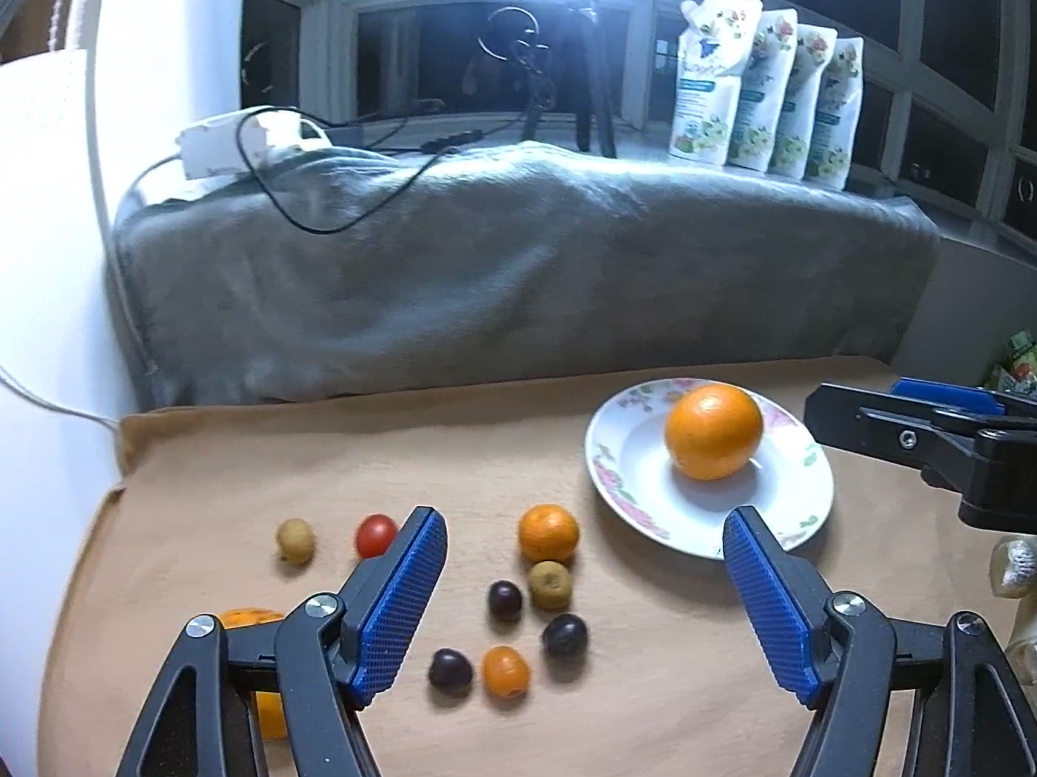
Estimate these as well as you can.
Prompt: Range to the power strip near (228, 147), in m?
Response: 0.233 m

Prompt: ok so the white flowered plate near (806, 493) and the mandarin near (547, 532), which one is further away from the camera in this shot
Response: the white flowered plate

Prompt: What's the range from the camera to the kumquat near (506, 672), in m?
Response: 0.190 m

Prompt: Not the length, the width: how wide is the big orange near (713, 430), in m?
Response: 0.070 m

